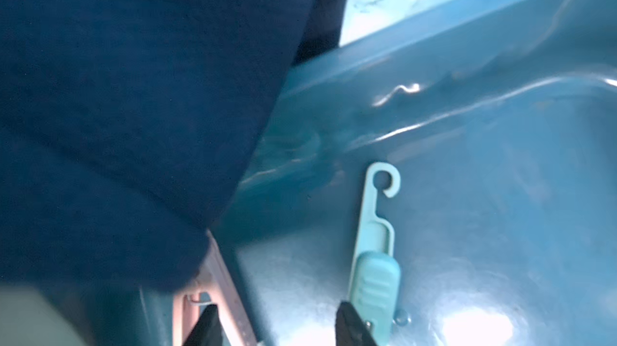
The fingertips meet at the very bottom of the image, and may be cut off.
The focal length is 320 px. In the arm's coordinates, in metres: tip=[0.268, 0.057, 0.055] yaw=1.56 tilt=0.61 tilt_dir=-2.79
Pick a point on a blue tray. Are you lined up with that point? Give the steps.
Blue tray: pixel (539, 256)
Going straight down, the gripper lands at: (293, 279)
Error right in the image ~ 0.088 m
Error up in the image ~ 0.014 m
Image right, in the arm's axes = (cos(yaw), sin(yaw)) = (cos(1.56), sin(1.56)) = (0.011, 1.000)
Image up, in the arm's axes = (-sin(yaw), cos(yaw)) = (-1.000, 0.011)
Move = error right * image right + error up * image up = 0.088 * (0.011, 1.000) + 0.014 * (-1.000, 0.011) = (-0.013, 0.088) m
New position = tip + move = (0.268, 0.057) + (-0.013, 0.088) = (0.255, 0.145) m
Distance to move = sqrt((-0.013)**2 + 0.088**2) = 0.089 m
Lined up (within 0.02 m)? 0.089 >= 0.02, so no
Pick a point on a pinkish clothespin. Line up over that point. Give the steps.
Pinkish clothespin: pixel (238, 331)
Going straight down, the gripper lands at: (293, 279)
Error right in the image ~ -0.018 m
Error up in the image ~ -0.013 m
Image right, in the arm's axes = (cos(yaw), sin(yaw)) = (cos(1.56), sin(1.56)) = (0.011, 1.000)
Image up, in the arm's axes = (-sin(yaw), cos(yaw)) = (-1.000, 0.011)
Move = error right * image right + error up * image up = -0.018 * (0.011, 1.000) + (-0.013) * (-1.000, 0.011) = (0.013, -0.018) m
New position = tip + move = (0.268, 0.057) + (0.013, -0.018) = (0.281, 0.039) m
Distance to move = sqrt(0.013**2 + (-0.018)**2) = 0.022 m
Already lined up (within 0.02 m)? 0.022 >= 0.02, so no
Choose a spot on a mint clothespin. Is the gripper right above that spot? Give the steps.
Mint clothespin: pixel (374, 256)
Going straight down, the gripper lands at: (293, 279)
Error right in the image ~ 0.031 m
Error up in the image ~ 0.015 m
Image right, in the arm's axes = (cos(yaw), sin(yaw)) = (cos(1.56), sin(1.56)) = (0.011, 1.000)
Image up, in the arm's axes = (-sin(yaw), cos(yaw)) = (-1.000, 0.011)
Move = error right * image right + error up * image up = 0.031 * (0.011, 1.000) + 0.015 * (-1.000, 0.011) = (-0.015, 0.031) m
New position = tip + move = (0.268, 0.057) + (-0.015, 0.031) = (0.253, 0.088) m
Distance to move = sqrt((-0.015)**2 + 0.031**2) = 0.034 m
Lined up (within 0.02 m)? 0.034 >= 0.02, so no
